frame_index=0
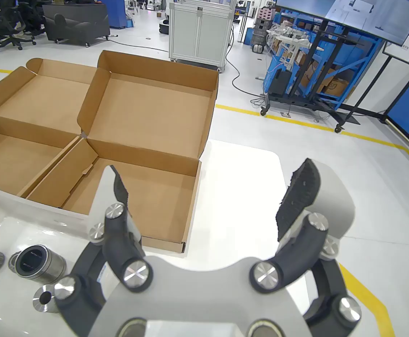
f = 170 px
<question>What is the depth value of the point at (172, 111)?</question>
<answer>46.5 centimeters</answer>
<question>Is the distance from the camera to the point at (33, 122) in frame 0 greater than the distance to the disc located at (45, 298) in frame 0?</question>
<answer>Yes</answer>
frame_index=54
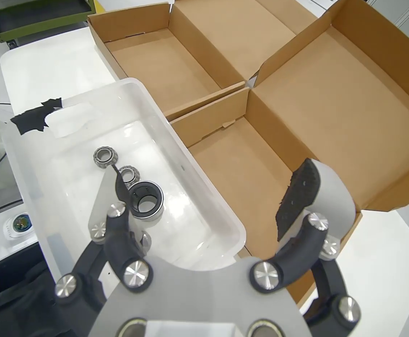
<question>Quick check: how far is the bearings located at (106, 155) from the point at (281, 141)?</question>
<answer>34.2 centimeters</answer>
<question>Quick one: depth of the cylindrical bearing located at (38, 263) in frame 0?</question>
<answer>28.5 centimeters</answer>
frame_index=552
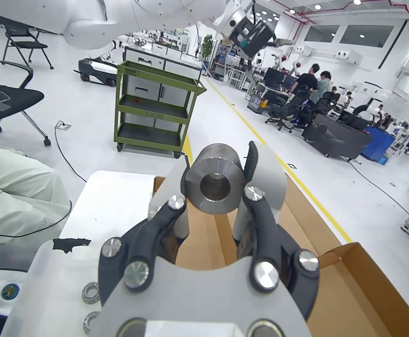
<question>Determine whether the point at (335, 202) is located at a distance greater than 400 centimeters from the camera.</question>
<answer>No</answer>
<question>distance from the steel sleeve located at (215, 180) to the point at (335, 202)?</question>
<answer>235.6 centimeters</answer>
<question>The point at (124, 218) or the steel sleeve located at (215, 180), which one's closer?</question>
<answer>The steel sleeve located at (215, 180)</answer>
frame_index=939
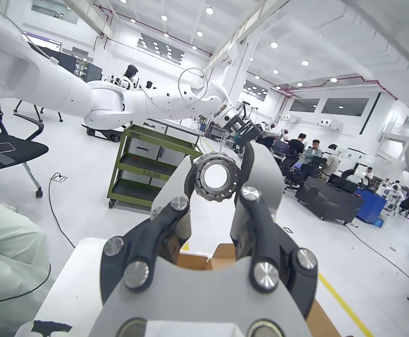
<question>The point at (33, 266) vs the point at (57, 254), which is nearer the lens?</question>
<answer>The point at (33, 266)</answer>
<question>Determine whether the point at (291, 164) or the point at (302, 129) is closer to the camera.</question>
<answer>The point at (291, 164)</answer>
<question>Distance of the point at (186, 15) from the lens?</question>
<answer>459.1 centimeters</answer>
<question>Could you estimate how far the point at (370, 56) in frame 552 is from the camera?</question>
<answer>406.9 centimeters</answer>
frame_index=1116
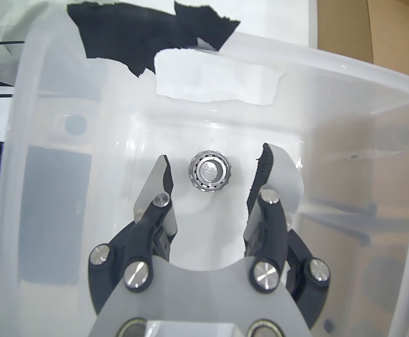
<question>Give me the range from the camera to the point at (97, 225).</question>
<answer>15.9 centimeters</answer>
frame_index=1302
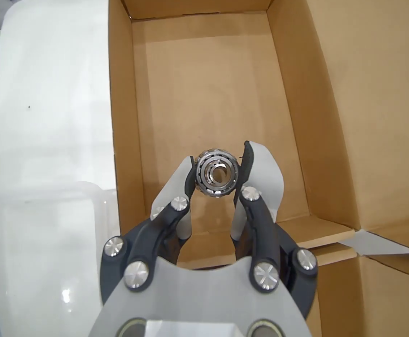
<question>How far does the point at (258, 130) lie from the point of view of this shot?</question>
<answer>21.7 centimeters</answer>
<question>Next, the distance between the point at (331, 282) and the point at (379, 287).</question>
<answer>5.2 centimeters</answer>
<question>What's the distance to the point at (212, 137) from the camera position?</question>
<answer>21.5 centimeters</answer>
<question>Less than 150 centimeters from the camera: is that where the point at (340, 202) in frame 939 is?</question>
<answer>No</answer>
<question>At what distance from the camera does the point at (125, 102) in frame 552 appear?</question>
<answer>146.3 centimeters</answer>
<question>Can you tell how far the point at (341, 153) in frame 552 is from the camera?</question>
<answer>296.5 centimeters</answer>
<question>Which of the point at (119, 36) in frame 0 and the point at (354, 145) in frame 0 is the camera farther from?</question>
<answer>The point at (119, 36) in frame 0</answer>
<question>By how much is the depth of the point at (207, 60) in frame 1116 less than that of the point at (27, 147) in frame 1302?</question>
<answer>13.6 centimeters</answer>
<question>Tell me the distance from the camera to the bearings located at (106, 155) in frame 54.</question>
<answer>31.1 centimeters</answer>
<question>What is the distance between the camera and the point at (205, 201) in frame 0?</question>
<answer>45.5 centimeters</answer>
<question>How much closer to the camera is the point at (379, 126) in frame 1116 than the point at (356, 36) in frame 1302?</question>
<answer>5.7 centimeters</answer>
